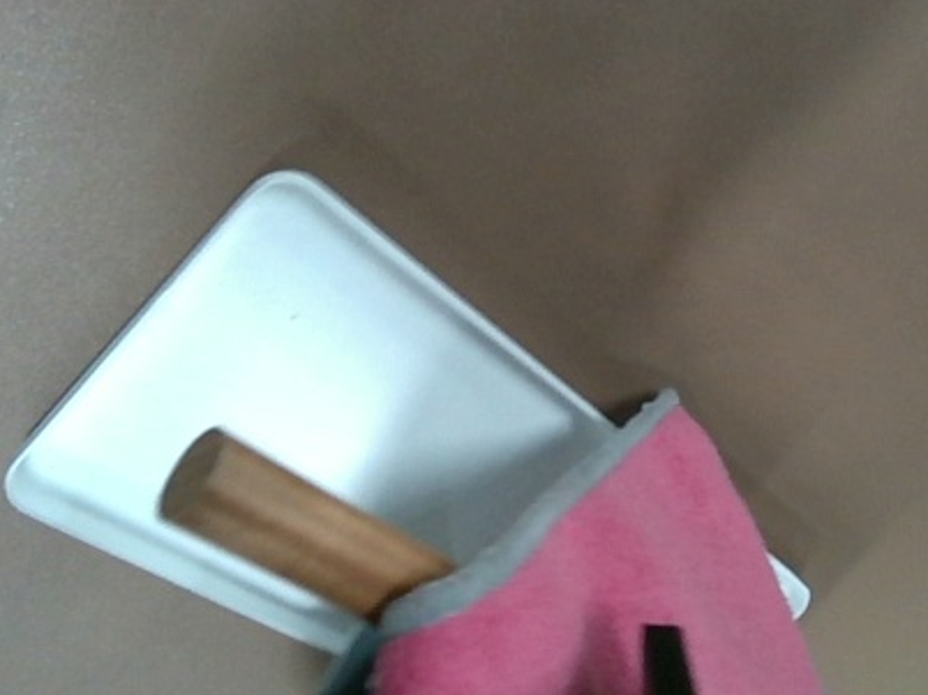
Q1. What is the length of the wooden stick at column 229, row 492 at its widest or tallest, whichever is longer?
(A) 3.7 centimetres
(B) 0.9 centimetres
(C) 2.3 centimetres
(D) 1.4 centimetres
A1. A

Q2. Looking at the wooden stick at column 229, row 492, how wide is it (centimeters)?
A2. 1.2 centimetres

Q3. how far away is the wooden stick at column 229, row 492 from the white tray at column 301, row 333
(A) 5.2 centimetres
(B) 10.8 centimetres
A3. B

